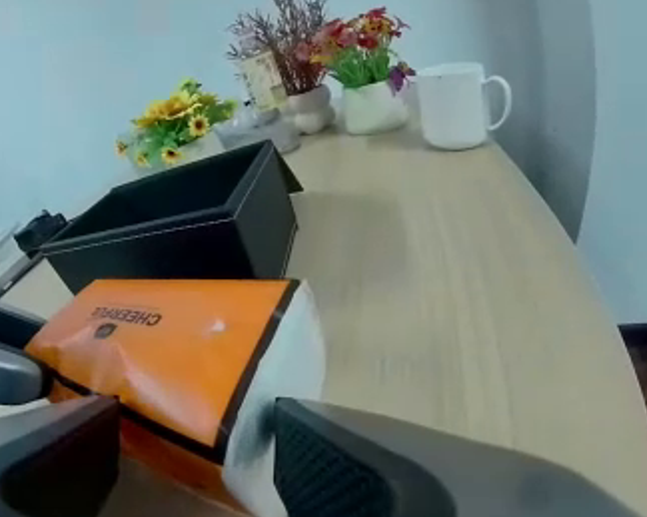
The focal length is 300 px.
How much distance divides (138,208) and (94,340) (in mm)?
247

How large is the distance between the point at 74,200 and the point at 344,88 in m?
1.57

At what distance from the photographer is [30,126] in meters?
0.96

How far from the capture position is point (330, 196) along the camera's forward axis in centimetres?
34.7

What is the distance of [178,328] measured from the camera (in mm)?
97

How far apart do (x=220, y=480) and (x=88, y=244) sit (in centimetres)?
19.4

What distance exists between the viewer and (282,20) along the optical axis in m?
0.46

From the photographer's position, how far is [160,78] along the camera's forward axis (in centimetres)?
84.0

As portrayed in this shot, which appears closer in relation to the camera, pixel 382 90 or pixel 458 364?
pixel 458 364

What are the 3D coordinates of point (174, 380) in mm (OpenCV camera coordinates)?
(-45, 41, 85)

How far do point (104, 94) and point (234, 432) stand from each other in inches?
52.63

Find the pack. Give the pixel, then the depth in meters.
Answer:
[162, 330], 0.096 meters

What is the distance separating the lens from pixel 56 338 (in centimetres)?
9.6

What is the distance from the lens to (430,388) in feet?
0.51

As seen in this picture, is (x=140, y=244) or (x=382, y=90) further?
(x=382, y=90)

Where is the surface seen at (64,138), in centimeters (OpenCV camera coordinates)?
(-118.2, -60.4, 100.7)

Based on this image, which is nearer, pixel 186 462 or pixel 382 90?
pixel 186 462

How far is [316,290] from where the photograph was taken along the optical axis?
229 millimetres
